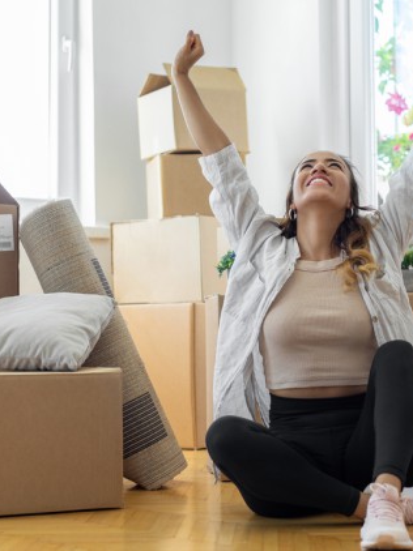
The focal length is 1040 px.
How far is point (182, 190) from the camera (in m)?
3.719
